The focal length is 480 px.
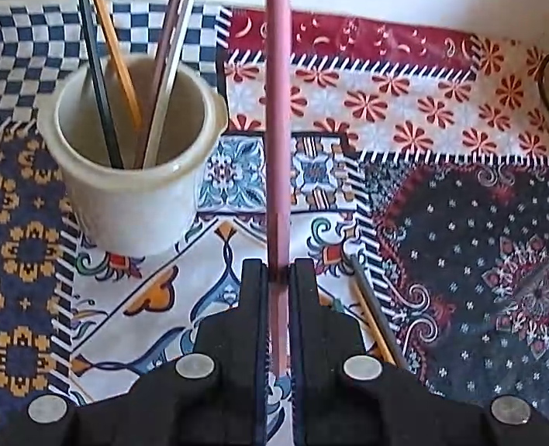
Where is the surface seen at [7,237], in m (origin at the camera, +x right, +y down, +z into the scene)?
(-0.174, 0.015, 0.278)

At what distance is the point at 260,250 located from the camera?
0.31 metres

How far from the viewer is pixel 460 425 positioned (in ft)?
0.24

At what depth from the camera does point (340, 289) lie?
31.4cm

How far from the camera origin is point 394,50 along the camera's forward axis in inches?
16.35

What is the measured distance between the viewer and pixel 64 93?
230 mm

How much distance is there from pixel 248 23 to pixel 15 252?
259mm

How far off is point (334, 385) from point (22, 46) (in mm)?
396

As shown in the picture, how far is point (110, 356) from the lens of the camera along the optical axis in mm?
260

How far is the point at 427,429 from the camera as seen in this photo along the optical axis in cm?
6.8

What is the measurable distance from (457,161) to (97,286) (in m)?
0.31

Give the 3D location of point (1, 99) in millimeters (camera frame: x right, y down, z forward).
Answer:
(-219, -91, 326)

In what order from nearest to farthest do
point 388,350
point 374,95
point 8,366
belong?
point 8,366, point 388,350, point 374,95

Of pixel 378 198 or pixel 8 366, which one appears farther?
pixel 378 198

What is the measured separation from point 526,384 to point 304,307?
0.29 m

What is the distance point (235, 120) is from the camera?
1.196 feet

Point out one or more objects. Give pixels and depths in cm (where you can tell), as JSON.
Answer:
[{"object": "pink chopstick", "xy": [276, 89], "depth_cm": 11.5}, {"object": "cream holder cup", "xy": [131, 159]}]

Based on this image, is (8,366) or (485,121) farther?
(485,121)
